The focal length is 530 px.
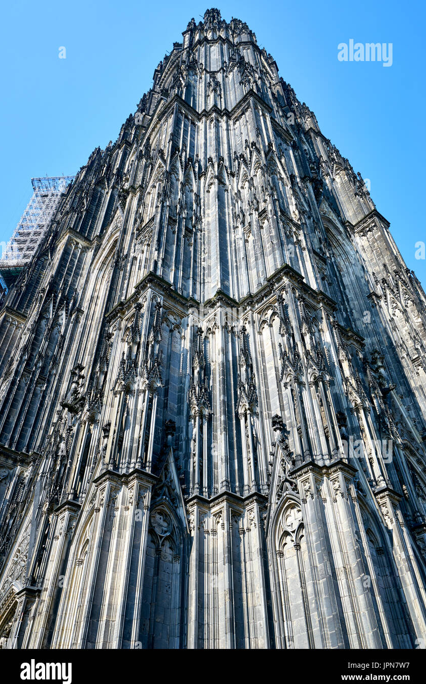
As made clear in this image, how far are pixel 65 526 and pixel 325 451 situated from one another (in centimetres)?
722

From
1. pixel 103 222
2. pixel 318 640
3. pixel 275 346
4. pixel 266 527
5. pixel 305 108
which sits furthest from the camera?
pixel 305 108

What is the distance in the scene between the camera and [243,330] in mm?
17558

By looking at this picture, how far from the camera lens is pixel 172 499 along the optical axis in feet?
42.9

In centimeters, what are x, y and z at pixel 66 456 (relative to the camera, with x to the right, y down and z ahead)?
(-466, 364, 1685)

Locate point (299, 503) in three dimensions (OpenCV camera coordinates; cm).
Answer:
(200, 373, 1219)

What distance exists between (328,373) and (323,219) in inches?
865

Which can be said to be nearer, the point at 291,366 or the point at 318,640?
the point at 318,640

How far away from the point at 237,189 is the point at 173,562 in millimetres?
17118

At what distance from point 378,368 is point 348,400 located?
8.04 m

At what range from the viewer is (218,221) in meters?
22.0

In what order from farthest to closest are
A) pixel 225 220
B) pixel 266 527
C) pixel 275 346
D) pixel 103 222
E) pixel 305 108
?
pixel 305 108, pixel 103 222, pixel 225 220, pixel 275 346, pixel 266 527

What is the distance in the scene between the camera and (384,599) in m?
10.9

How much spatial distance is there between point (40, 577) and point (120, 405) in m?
5.33

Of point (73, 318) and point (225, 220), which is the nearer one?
point (225, 220)

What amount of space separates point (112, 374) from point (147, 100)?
4172 centimetres

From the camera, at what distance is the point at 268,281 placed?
18.0 m

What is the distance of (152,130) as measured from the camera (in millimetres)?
33808

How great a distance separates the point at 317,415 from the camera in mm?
13149

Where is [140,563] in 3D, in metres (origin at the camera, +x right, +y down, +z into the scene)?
(-1.54, 4.70, 11.21)

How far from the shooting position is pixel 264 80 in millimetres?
36304

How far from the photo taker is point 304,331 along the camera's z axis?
15.4 metres
